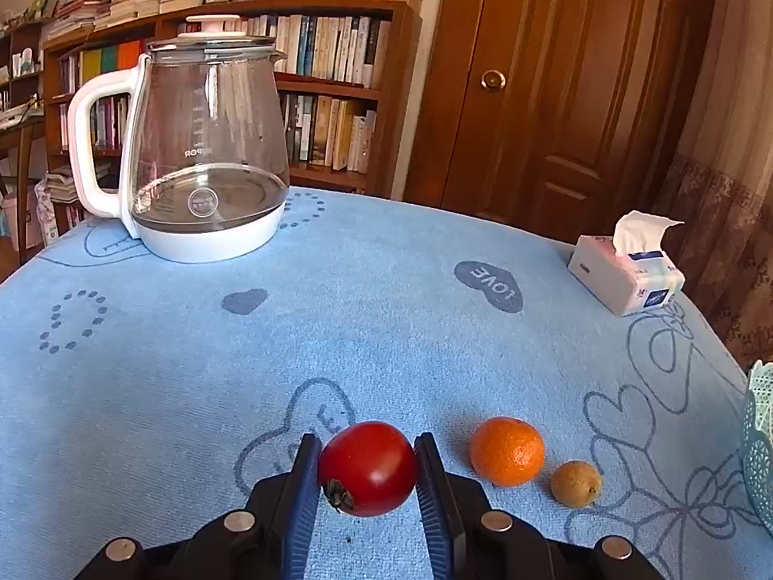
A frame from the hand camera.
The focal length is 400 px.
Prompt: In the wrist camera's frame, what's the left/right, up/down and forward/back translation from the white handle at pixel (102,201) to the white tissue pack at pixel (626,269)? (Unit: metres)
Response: right by 0.49, down by 0.05, forward by 0.05

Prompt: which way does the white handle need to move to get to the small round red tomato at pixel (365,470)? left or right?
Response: right

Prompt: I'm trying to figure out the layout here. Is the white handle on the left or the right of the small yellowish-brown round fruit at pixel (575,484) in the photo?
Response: left

